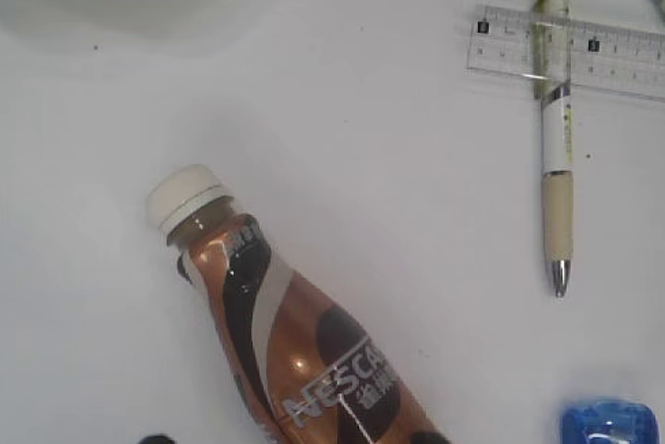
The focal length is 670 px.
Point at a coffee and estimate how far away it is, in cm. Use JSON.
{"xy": [298, 403], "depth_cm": 24.7}
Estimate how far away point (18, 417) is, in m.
0.29
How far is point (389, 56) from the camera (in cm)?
30.2
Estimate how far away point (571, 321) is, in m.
0.30
